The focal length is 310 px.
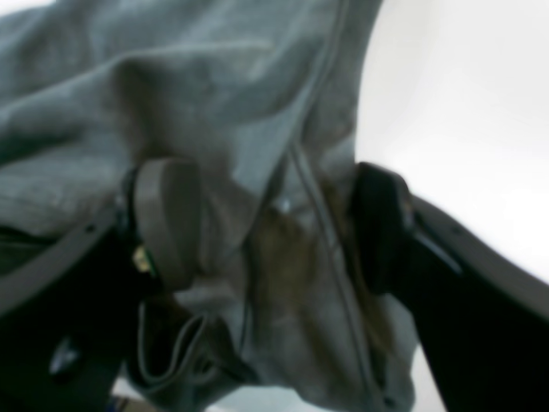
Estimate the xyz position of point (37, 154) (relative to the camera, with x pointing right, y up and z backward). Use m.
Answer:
(-0.089, 0.019, -0.118)

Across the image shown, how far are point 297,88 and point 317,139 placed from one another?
1.8cm

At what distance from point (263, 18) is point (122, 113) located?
58 mm

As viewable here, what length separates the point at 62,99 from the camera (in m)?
0.11

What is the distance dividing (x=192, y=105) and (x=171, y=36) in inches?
0.96

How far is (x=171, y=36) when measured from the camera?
4.25 inches

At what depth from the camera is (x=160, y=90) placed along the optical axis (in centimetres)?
11.0

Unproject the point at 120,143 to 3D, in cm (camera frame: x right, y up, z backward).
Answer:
(-5.5, 2.2, -11.2)

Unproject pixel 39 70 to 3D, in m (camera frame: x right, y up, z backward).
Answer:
(-0.087, 0.050, -0.116)

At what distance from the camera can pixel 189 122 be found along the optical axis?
0.11 meters

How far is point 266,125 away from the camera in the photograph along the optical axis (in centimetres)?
10.5

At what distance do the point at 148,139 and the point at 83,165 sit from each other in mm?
27

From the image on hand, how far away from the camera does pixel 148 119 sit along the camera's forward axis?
112 millimetres

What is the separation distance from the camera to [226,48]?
102 millimetres

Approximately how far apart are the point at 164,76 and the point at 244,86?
2.9 centimetres

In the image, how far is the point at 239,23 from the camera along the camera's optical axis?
103 mm

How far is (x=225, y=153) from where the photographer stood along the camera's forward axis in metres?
0.11

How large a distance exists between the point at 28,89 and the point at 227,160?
8.1cm
